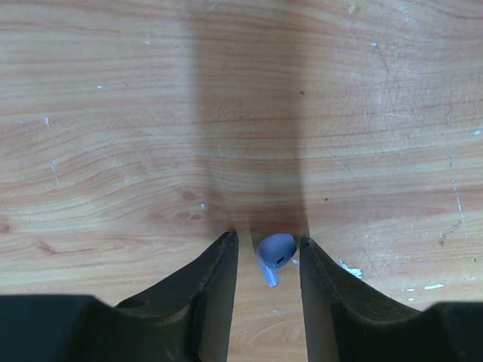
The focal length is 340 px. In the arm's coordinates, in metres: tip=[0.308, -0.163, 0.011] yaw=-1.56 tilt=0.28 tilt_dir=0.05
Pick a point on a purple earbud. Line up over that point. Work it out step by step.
Purple earbud: pixel (277, 251)
Where the gripper would land: (266, 242)
Offset right in the picture ≈ 0.005 m
Offset up in the picture ≈ -0.003 m
Picture right, in the arm's axes = (cos(yaw), sin(yaw)) = (cos(-1.56), sin(-1.56)) = (0.011, -1.000)
Picture up, in the arm's axes = (-sin(yaw), cos(yaw)) = (1.000, 0.011)
Move = offset right × picture right + offset up × picture up = 0.005 × (0.011, -1.000) + (-0.003) × (1.000, 0.011) = (-0.003, -0.005) m
New position = tip + move = (0.308, -0.163) + (-0.003, -0.005) = (0.305, -0.168) m
Distance to move = √((-0.003)² + (-0.005)²) = 0.006 m
Lined up already (within 0.02 m)? 0.006 < 0.02, so yes
